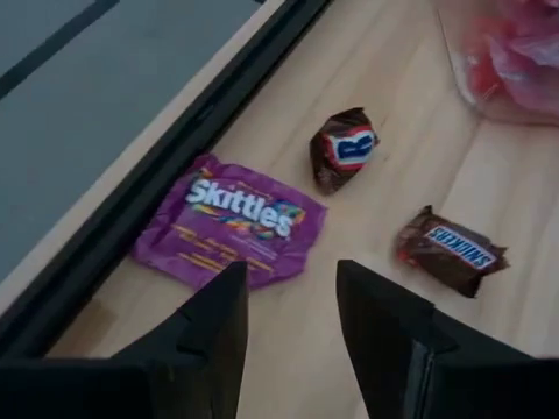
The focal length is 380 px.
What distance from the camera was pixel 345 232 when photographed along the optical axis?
0.207 metres

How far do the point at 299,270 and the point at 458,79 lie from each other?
0.177 meters

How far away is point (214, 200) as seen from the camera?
19.2cm

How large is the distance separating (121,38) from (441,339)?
5.154 ft

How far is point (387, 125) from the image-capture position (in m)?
0.241

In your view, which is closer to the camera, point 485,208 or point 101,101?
point 485,208

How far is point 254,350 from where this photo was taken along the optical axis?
0.176 meters

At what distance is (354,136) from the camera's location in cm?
20.8

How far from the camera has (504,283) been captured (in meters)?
0.206

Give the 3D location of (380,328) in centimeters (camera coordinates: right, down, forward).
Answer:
(2.0, 2.4, 7.7)

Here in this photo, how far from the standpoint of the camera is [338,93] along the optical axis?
0.248 m

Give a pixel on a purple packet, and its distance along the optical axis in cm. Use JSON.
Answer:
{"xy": [231, 221], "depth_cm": 19.0}

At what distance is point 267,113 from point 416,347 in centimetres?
19.2

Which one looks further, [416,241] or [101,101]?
[101,101]

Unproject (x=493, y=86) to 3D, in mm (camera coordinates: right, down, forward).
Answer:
(136, -78, 250)

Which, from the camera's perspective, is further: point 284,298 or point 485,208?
point 485,208

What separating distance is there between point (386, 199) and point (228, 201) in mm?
90

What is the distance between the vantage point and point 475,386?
0.049m
